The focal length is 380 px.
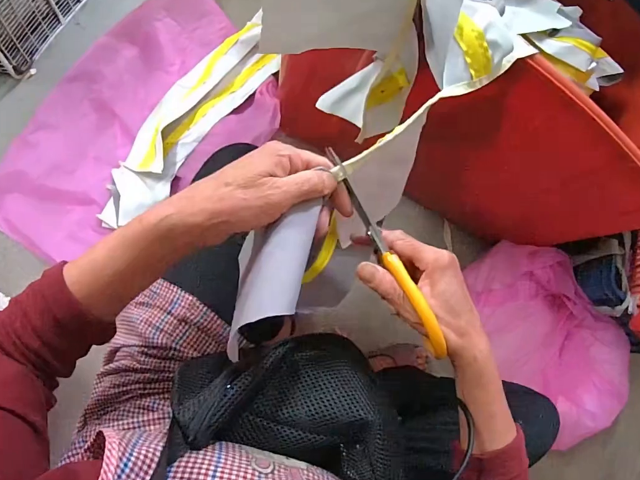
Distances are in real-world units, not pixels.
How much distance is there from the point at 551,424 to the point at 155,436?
0.522 m

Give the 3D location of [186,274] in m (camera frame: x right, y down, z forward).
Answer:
(-0.146, 0.037, 0.399)

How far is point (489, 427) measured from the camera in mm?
295

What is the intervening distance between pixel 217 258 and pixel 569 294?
81.9 centimetres

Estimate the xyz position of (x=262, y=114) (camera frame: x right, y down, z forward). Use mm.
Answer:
(-121, -272, 784)

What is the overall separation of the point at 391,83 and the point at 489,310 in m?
0.580

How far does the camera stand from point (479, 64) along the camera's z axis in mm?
336

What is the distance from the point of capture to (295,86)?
2.361 feet

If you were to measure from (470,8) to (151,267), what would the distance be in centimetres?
39.2

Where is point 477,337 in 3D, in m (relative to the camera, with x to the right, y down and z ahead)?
(0.134, 0.080, 0.296)

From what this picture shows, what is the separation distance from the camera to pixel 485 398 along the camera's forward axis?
0.960 ft

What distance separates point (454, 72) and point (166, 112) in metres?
0.692

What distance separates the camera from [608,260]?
715 mm

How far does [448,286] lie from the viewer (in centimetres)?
30.0

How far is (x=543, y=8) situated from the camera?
599 millimetres

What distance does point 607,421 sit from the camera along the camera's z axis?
73.2 centimetres

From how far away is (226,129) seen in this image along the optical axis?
0.816 meters
